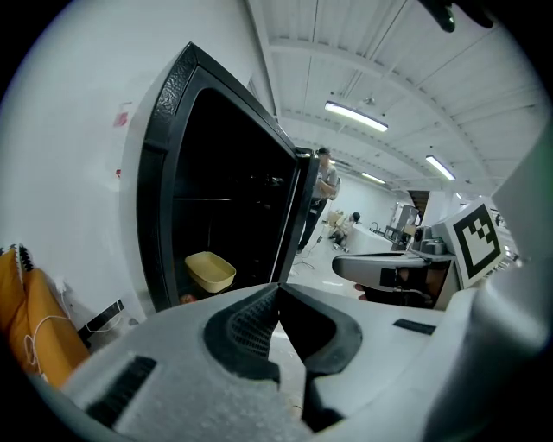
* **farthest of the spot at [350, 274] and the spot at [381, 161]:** The spot at [381, 161]
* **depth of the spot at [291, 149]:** 1 ft
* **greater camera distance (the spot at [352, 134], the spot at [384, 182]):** The spot at [384, 182]
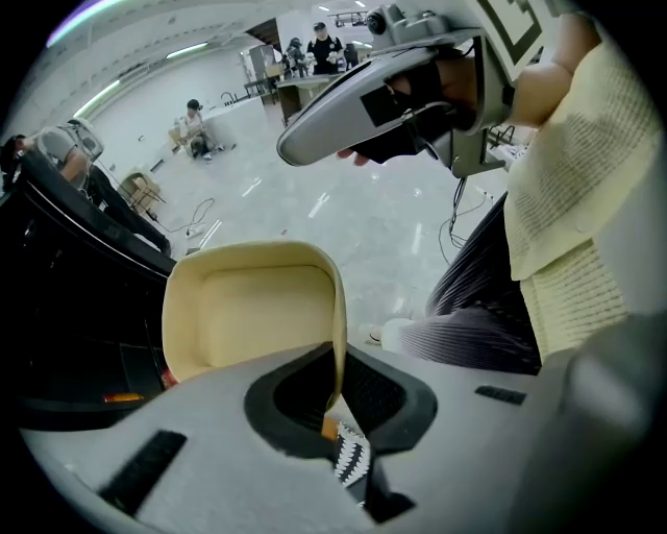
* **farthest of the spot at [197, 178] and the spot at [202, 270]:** The spot at [197, 178]
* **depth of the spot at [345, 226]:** 3 ft
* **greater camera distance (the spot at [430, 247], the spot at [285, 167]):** The spot at [285, 167]
